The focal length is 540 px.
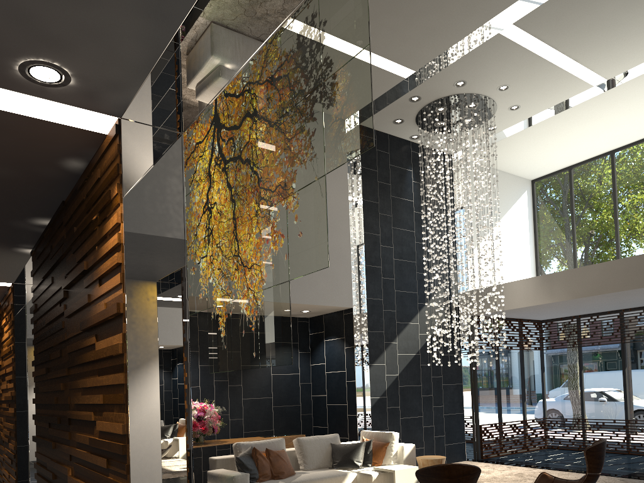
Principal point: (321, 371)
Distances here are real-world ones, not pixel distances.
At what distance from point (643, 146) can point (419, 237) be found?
4.60 meters

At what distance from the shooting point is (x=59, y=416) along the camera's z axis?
12.7 feet

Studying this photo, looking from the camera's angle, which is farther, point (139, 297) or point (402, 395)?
point (402, 395)

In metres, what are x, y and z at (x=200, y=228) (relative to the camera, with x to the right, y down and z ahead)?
(-1.08, -1.28, 4.85)

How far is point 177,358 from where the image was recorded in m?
2.66

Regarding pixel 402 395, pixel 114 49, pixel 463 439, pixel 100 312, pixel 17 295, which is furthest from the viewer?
pixel 463 439

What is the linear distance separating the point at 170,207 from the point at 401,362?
7180mm

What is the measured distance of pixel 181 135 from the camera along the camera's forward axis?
8.95ft

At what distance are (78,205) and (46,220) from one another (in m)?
0.97

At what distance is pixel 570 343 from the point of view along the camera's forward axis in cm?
1138

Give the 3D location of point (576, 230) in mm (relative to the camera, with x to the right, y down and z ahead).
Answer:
(5277, -2931, 11249)

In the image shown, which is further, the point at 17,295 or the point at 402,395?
the point at 402,395

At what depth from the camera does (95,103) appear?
7.95ft

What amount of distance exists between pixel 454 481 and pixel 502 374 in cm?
780

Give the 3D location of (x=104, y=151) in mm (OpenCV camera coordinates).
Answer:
(-1090, -1106, 2721)

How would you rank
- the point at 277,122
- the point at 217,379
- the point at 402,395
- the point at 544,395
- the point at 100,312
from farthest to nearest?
the point at 544,395
the point at 402,395
the point at 217,379
the point at 277,122
the point at 100,312

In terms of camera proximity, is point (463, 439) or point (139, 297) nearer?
point (139, 297)

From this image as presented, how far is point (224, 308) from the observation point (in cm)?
448

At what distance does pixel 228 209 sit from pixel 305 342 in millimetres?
5577

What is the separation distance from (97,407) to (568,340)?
10.6 meters

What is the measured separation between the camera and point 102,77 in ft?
7.31

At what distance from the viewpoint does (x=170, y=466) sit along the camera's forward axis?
2618 millimetres

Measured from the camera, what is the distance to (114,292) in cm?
265
